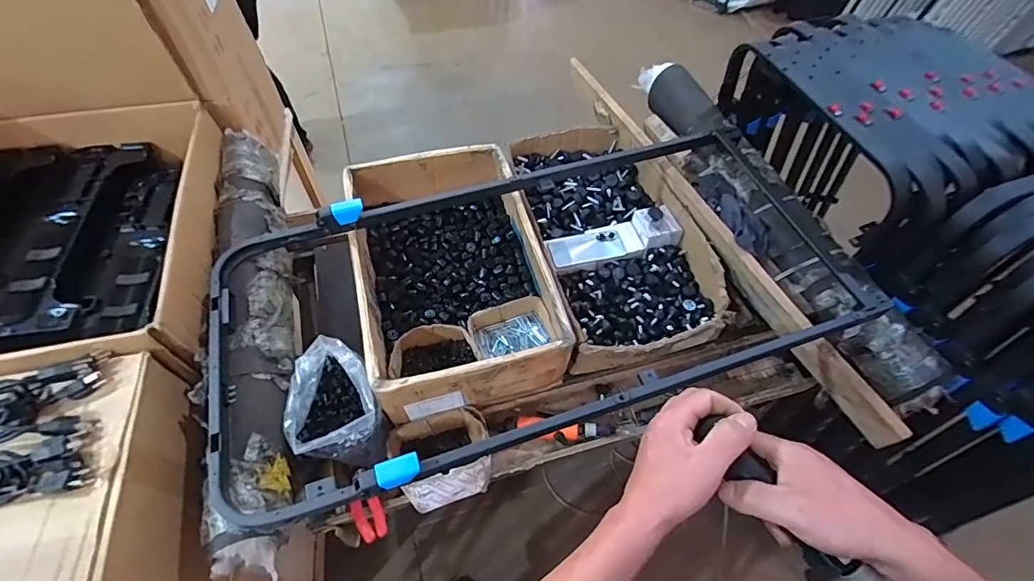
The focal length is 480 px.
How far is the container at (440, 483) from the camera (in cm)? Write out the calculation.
Endpoints: (387, 453), (483, 418)
Physical size ≈ 18.1 cm
Apparent size = √((483 − 387)² + (453 − 418)²) = 102 px
Distance from the camera = focal length × physical size ÷ apparent size = 480 × 18.1 ÷ 102 = 85.2 cm
